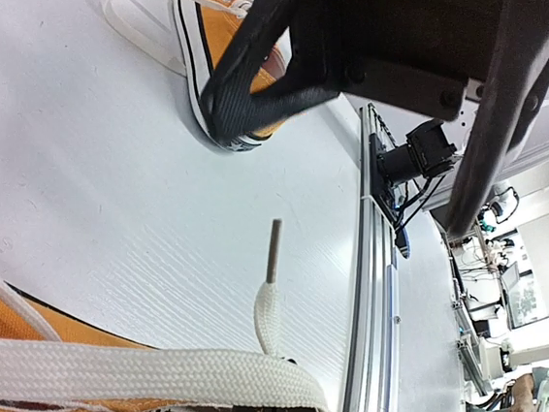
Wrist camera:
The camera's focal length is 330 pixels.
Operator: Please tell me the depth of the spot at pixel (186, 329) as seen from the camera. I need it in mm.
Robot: Roughly 173 millimetres
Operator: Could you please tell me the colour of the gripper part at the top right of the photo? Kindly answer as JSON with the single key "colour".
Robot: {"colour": "black"}
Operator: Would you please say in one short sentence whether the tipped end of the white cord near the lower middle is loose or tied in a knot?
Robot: The tipped end of the white cord is loose.
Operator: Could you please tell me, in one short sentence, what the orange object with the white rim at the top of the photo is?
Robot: It is an orange shoe with a white sole.
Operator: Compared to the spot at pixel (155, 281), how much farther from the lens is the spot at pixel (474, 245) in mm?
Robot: Roughly 2629 millimetres
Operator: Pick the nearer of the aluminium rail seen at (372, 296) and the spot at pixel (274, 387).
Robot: The spot at pixel (274, 387)
